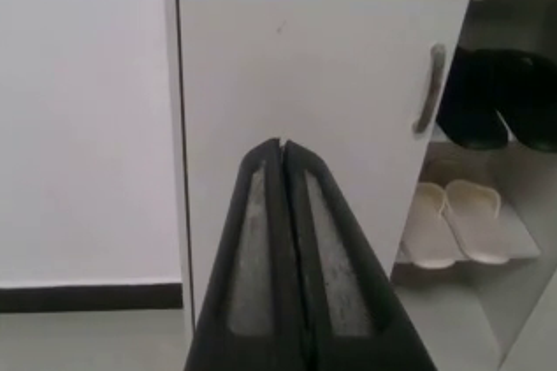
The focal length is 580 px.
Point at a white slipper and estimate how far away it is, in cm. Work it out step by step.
Location: (473, 201)
Edge pixels: (450, 226), (497, 218)
Size in pixels = √((497 - 450)² + (226 - 218)²) = 48 px
Physical size ≈ 8.1 cm
Distance = focal length × physical size / size in pixels = 580 × 8.1 / 48 = 97.9 cm
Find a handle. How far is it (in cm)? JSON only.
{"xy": [438, 53], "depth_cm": 57.0}
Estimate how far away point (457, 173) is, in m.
1.025
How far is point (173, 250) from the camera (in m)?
1.162
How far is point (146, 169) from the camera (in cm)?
103.0
